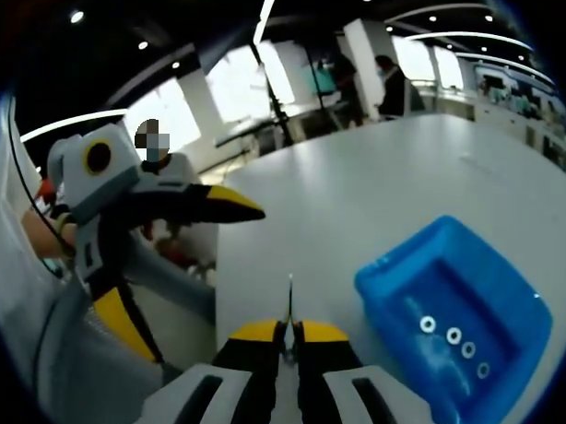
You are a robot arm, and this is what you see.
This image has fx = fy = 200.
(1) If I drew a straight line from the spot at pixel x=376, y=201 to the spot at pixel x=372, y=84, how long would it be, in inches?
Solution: My estimate is 144.3 inches.
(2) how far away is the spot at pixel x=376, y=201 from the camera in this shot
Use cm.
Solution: It's about 28.6 centimetres away.
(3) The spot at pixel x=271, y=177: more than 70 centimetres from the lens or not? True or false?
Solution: False.
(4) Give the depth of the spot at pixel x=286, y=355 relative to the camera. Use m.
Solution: I'd estimate 0.141 metres.
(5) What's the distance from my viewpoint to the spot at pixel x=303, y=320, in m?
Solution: Estimated at 0.168 metres.
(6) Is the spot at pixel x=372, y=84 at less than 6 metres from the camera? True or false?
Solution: True.
